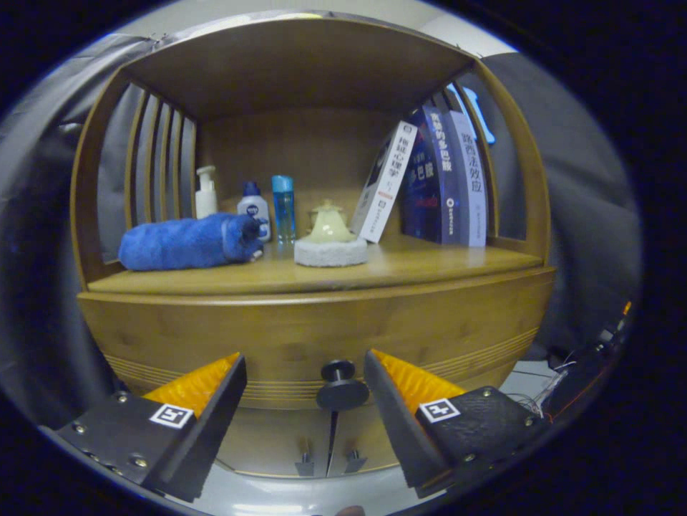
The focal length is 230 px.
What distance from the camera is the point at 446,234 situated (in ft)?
1.105

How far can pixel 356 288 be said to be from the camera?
17.4cm

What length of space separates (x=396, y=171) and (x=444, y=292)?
10.15 inches

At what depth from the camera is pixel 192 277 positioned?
0.592 feet

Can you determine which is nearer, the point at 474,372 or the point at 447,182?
the point at 474,372

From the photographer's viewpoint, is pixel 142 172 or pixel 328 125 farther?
pixel 328 125

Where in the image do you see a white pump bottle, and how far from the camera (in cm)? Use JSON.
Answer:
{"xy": [205, 192], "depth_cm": 37.3}

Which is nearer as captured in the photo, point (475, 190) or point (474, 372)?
point (474, 372)

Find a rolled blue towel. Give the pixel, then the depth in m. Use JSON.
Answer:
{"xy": [185, 243], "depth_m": 0.194}

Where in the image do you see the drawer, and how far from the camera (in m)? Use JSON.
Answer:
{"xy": [314, 330], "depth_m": 0.155}

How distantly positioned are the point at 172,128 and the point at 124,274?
355 millimetres

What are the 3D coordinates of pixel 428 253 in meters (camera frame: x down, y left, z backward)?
(-0.007, -0.105, -0.276)

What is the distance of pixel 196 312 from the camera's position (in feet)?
0.456

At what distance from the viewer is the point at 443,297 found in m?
0.167

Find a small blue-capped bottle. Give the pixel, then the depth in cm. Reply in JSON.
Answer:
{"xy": [255, 208], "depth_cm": 40.9}

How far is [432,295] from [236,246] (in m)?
0.187

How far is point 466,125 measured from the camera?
275 mm

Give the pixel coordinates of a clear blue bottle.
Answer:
(283,208)

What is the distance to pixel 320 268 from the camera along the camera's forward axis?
0.692ft

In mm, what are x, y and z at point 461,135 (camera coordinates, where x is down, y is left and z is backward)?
(-215, -192, -279)

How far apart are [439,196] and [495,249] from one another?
0.125m

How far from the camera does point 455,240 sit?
1.107 ft
